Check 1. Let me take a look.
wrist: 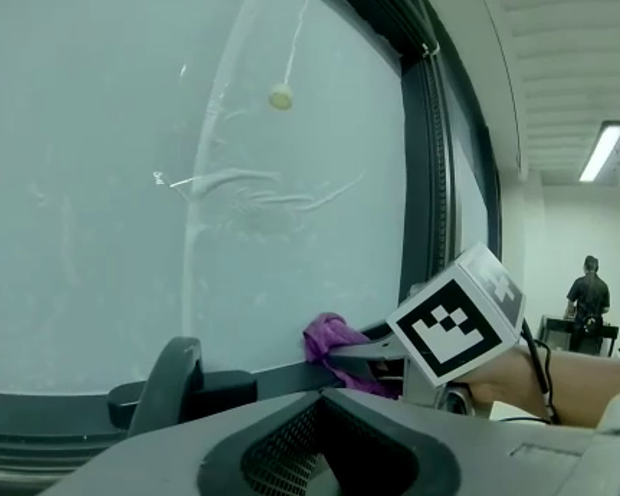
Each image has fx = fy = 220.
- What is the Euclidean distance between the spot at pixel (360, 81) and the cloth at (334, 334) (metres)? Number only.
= 0.428
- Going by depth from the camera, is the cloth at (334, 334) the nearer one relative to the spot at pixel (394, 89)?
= yes
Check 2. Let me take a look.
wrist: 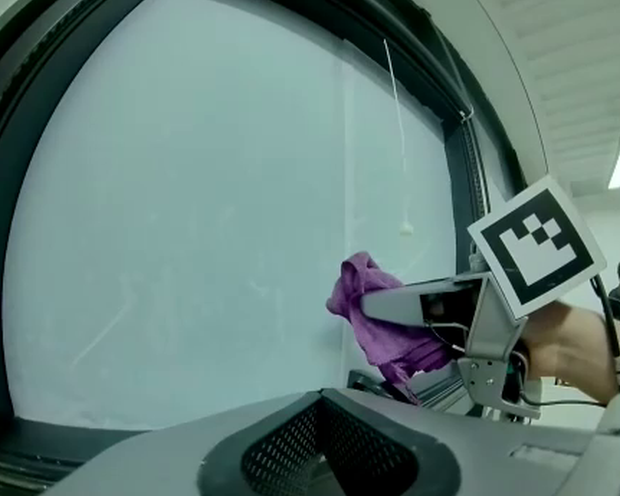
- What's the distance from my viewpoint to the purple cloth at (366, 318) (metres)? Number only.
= 0.206
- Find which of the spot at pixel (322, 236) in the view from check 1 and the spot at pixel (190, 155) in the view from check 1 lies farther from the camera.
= spot at pixel (322, 236) in the view from check 1
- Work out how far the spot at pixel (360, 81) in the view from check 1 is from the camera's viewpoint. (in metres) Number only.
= 0.350
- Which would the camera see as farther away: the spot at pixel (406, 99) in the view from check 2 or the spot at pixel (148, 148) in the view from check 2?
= spot at pixel (406, 99) in the view from check 2
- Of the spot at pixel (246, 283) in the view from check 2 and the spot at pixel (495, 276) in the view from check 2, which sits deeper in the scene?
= spot at pixel (246, 283) in the view from check 2
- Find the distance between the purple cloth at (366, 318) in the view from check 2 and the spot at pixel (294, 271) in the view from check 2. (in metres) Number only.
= 0.103
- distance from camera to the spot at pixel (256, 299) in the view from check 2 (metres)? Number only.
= 0.232
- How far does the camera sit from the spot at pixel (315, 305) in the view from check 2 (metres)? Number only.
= 0.270
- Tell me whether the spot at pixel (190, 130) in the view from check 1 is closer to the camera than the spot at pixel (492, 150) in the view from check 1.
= yes
